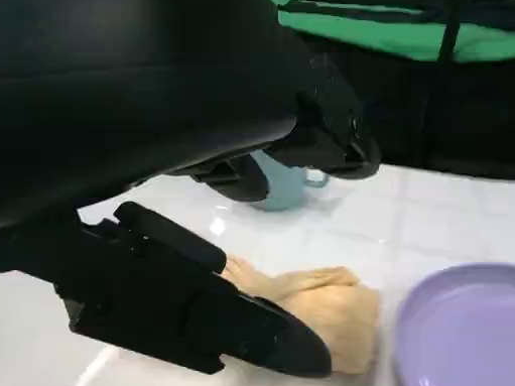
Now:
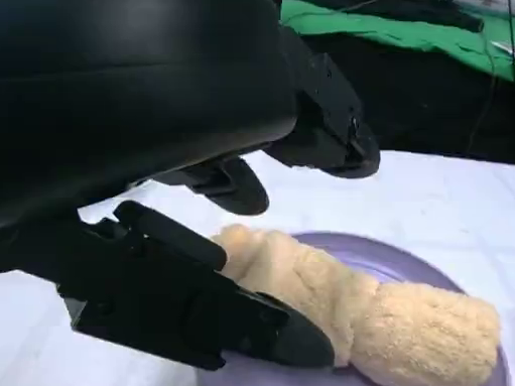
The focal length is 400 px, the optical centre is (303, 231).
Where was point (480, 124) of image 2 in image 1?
out of view
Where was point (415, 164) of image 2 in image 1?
out of view
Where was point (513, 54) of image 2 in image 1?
out of view
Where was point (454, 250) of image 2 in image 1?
out of view
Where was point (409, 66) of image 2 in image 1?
out of view
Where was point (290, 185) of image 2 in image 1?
[466, 213]
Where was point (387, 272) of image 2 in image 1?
out of view
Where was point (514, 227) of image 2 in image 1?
out of view
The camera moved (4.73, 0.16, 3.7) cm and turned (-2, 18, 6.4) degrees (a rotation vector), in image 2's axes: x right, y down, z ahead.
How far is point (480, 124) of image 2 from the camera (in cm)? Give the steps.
In image 1: out of view, so can't triangulate
Depth ≈ 75.6 cm
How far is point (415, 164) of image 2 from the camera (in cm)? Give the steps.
In image 1: out of view, so can't triangulate
Depth ≈ 53.5 cm
